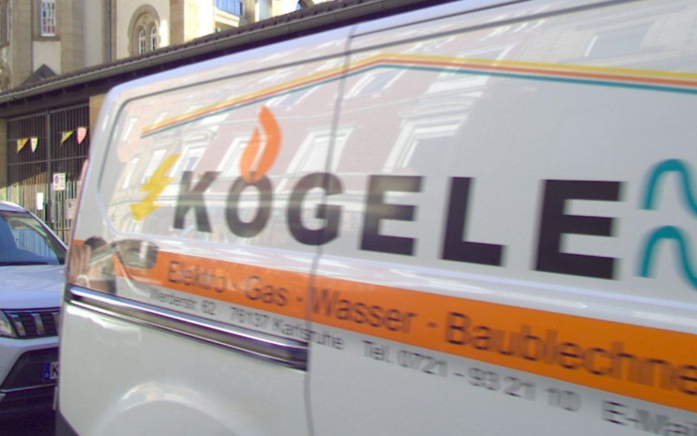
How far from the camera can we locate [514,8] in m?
1.47

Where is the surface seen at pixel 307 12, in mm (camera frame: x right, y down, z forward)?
(-101, -484, 1527)

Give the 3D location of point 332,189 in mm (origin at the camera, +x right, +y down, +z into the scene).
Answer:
(-38, -59, 1385)

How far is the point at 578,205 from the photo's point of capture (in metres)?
1.07

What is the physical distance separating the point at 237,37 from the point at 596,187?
91cm

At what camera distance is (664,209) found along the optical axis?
42.9 inches

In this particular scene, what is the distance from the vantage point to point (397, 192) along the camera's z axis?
143 centimetres

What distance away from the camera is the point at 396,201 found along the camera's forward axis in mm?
1427

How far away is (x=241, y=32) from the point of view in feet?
5.08

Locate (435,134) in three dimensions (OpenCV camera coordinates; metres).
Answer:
(0.16, -0.15, 1.19)

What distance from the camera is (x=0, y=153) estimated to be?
12292 mm

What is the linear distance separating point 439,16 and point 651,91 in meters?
0.41

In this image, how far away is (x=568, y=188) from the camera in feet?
4.05

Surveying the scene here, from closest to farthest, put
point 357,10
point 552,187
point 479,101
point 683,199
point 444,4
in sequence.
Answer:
1. point 683,199
2. point 552,187
3. point 479,101
4. point 444,4
5. point 357,10

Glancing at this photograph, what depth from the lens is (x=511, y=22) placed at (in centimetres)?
136

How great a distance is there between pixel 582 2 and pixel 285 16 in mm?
639

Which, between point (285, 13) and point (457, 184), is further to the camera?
point (285, 13)

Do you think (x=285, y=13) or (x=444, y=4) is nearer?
(x=444, y=4)

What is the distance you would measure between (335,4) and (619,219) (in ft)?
2.39

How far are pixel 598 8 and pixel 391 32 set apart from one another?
0.47m

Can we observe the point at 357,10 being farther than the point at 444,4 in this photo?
Yes

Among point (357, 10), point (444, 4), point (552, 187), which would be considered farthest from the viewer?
point (357, 10)

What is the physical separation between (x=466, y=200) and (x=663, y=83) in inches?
15.8
